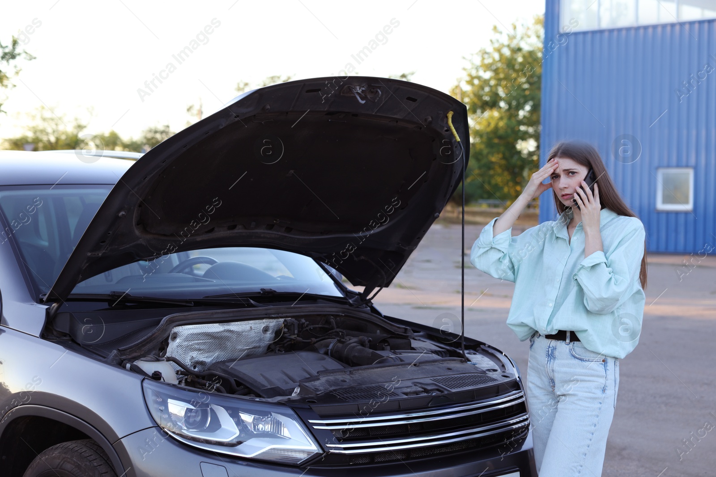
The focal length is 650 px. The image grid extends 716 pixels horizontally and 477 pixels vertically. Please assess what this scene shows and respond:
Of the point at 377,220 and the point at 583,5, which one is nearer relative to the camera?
the point at 377,220

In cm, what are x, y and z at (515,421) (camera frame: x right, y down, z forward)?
(67, 77, 275)

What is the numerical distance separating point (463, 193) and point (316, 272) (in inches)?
53.1

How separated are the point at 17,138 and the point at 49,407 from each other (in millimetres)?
23187

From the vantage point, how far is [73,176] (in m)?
3.43

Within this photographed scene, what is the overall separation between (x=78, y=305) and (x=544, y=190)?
213 centimetres

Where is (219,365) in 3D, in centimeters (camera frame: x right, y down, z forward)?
(-60, 55, 281)

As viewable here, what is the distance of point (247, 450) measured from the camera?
2201 mm

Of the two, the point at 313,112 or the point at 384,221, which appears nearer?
the point at 313,112

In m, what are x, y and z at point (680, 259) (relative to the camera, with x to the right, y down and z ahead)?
(8.52, 0.57, 17.20)

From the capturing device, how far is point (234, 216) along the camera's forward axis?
3.45m

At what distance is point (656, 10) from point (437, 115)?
17153 millimetres

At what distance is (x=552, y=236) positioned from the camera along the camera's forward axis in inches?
107

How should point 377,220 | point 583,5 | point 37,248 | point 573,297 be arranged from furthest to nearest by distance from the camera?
point 583,5 > point 377,220 > point 37,248 > point 573,297

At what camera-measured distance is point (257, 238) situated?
3.64m

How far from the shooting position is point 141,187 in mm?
2672

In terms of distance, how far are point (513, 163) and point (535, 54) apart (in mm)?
5504

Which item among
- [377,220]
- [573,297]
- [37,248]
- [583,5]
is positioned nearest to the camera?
[573,297]

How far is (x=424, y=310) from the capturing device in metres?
9.84

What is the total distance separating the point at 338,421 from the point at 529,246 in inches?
44.5

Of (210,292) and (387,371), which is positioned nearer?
(387,371)

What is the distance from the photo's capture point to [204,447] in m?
2.19

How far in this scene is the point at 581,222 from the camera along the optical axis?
260 centimetres
